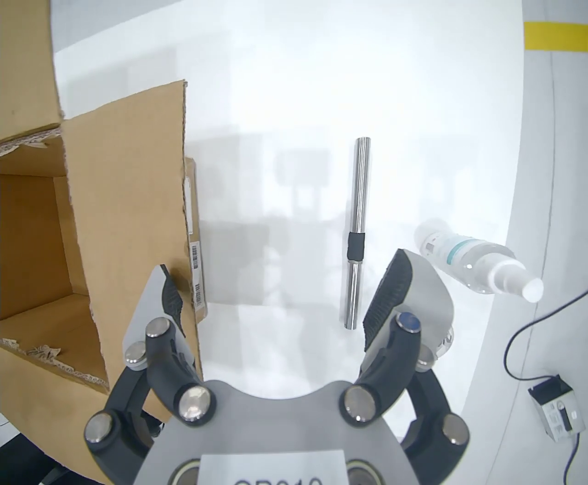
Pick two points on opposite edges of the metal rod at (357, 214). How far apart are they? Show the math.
Physical span: about 23.3 cm
Opposite edges: (350, 329), (362, 137)
Span in pixels = sqrt((362 - 350)^2 + (329 - 137)^2) = 192 px
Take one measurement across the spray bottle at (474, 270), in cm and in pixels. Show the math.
Physical span: about 3.9 cm
Opposite edges: (468, 288), (487, 241)
Span in pixels = sqrt((487 - 468)^2 + (288 - 241)^2) = 51 px
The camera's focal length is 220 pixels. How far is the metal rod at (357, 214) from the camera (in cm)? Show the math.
Depth = focal length * physical span / span in pixels = 220 * 23.3 / 192 = 26.7 cm
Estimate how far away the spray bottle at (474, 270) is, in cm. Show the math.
Depth = focal length * physical span / span in pixels = 220 * 3.9 / 51 = 16.8 cm
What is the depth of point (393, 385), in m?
0.067
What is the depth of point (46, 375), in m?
0.230
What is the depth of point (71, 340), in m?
0.284
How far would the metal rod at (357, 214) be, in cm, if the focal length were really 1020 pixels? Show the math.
Depth = focal length * physical span / span in pixels = 1020 * 23.3 / 192 = 123.8 cm
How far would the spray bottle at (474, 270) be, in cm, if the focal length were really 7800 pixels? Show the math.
Depth = focal length * physical span / span in pixels = 7800 * 3.9 / 51 = 596.5 cm
